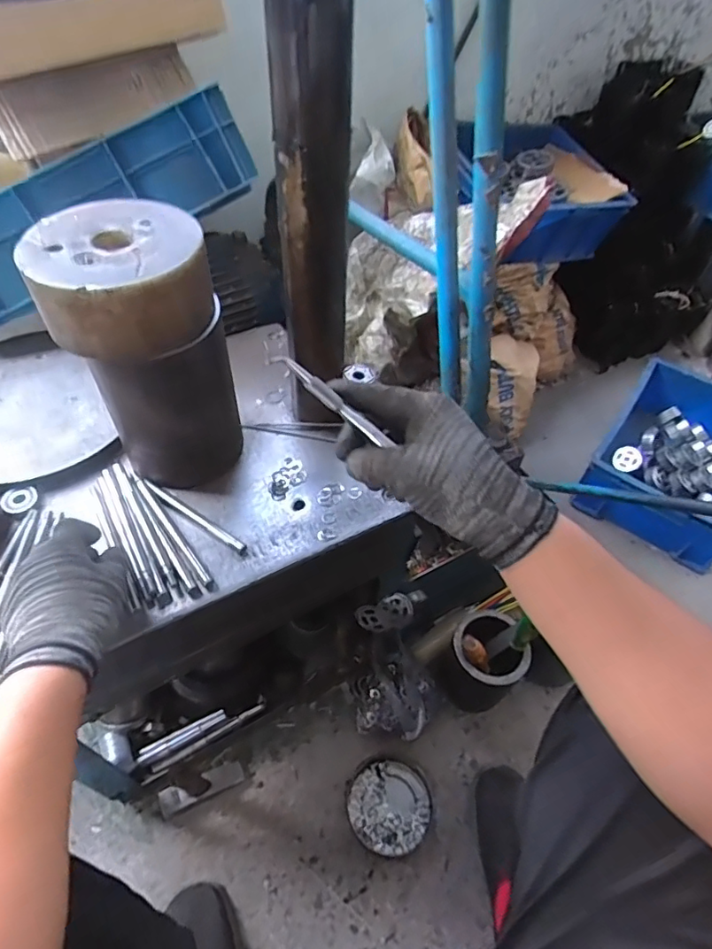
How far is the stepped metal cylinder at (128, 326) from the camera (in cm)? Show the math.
Endpoints: (80, 203), (218, 478)
True size ≈ 30.9 cm
Size in the image = √((218 - 80)² + (478 - 203)²) = 308 px
Focal length ≈ 540 px
Depth = focal length · true size / size in the image = 540 · 30.9 / 308 = 54.2 cm
